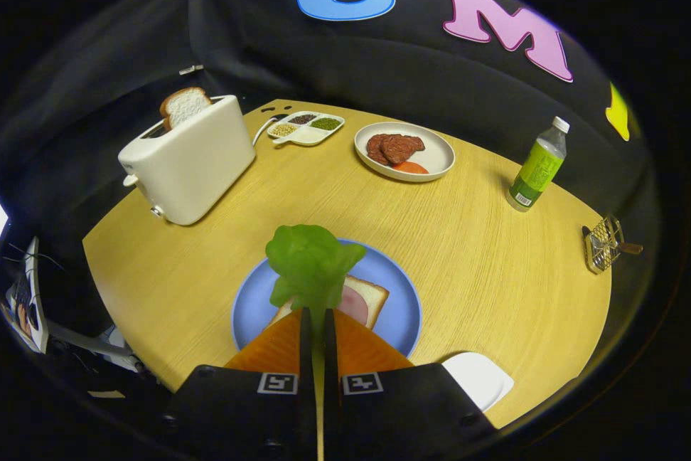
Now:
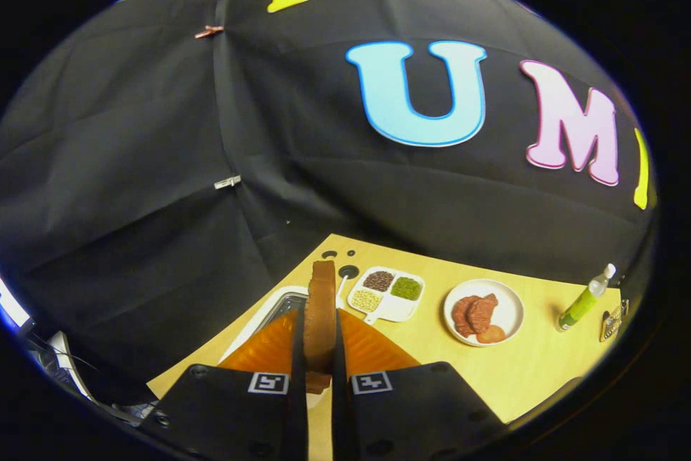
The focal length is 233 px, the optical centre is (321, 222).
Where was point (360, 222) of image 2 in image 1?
[302, 88]
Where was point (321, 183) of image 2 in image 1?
[268, 61]
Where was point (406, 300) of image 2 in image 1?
[322, 129]
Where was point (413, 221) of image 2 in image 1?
[344, 82]
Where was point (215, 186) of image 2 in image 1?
[180, 72]
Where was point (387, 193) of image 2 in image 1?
[319, 60]
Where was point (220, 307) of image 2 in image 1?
hidden
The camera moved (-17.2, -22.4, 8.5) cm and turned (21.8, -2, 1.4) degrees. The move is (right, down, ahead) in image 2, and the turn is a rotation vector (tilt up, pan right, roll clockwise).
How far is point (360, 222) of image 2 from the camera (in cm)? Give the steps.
Same point in image 1: (302, 88)
Lens distortion: too large to triangulate
Depth by eye ≈ 71.6 cm
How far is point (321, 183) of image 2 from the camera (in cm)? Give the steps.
Same point in image 1: (268, 61)
Lens distortion: too large to triangulate
Depth by eye ≈ 71.8 cm
